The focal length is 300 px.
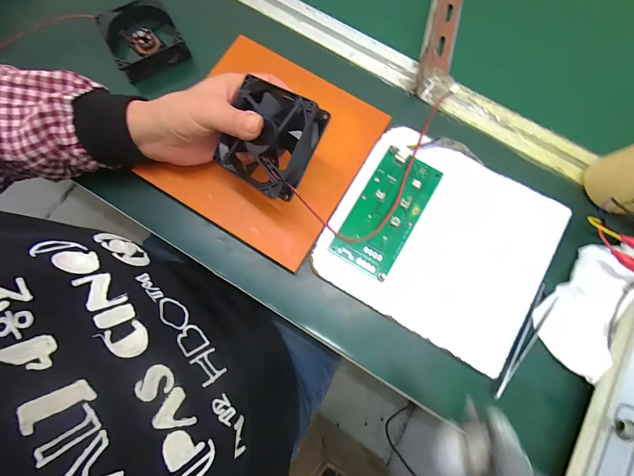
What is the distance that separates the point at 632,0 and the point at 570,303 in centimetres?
49.6

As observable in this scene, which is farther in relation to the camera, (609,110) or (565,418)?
(609,110)

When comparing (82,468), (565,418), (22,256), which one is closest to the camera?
(82,468)

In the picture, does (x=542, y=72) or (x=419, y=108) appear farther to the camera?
(x=542, y=72)

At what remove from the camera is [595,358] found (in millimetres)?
297

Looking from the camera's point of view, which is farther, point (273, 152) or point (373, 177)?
point (373, 177)

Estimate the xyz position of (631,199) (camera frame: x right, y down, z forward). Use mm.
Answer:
(308, -39, 303)

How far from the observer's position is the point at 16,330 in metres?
0.164

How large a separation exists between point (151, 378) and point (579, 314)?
38.7 cm

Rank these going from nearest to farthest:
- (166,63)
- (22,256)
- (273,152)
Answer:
(22,256) → (273,152) → (166,63)

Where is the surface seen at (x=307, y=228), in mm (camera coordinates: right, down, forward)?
(-9, -10, 301)

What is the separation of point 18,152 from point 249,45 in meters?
0.250

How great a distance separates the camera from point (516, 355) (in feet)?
0.974

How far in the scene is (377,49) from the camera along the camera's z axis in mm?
376

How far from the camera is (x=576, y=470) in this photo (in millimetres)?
273

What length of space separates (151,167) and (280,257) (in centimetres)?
16.6

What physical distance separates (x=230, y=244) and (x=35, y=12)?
1.456 feet

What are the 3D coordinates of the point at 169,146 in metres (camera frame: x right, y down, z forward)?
(-0.133, -0.083, 0.270)

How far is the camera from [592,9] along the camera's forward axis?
1.607 feet

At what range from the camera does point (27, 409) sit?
15.0 cm

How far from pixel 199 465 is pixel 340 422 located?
36.83 inches

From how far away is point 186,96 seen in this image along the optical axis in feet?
0.831

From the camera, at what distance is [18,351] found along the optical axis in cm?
16.2
